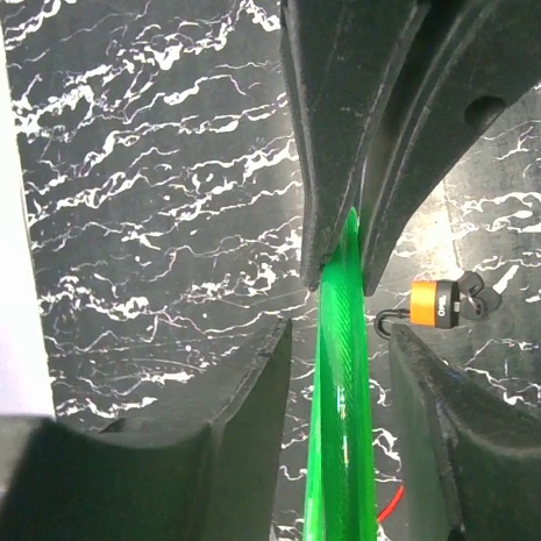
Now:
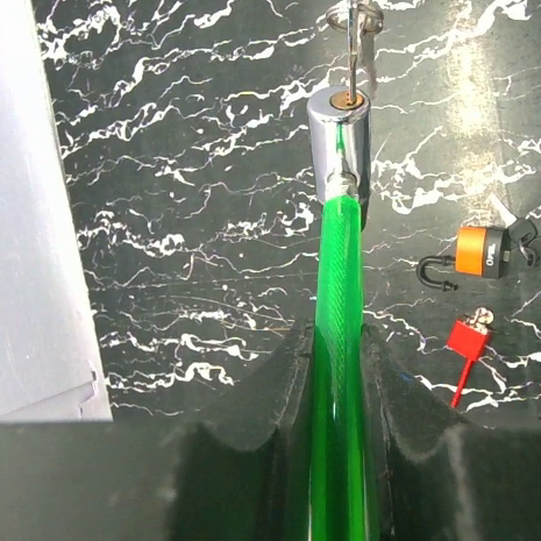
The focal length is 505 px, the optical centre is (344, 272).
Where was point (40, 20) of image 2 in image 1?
[15, 98]
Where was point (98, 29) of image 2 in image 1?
[72, 106]
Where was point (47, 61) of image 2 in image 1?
[20, 134]
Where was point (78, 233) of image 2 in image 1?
[40, 299]
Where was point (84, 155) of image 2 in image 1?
[51, 222]
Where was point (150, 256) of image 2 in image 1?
[114, 320]
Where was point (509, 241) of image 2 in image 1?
[458, 292]
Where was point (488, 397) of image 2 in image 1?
hidden
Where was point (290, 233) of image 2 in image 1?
[253, 292]
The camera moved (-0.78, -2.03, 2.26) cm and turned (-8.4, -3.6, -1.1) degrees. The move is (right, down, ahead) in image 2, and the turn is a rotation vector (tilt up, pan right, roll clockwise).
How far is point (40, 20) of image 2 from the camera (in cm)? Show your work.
Match in image 1: (15, 98)
Lens distortion: too large to triangulate
Estimated depth: about 68.6 cm
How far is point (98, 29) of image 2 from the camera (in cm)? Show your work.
Match in image 1: (72, 106)
Lens distortion: small
With the camera's turn undone = (72, 106) rotated by (8.4, 3.6, 1.1) degrees = (100, 21)
Shift in y = 21 - 29 = -8 px, too small to triangulate
Estimated depth: about 64.3 cm
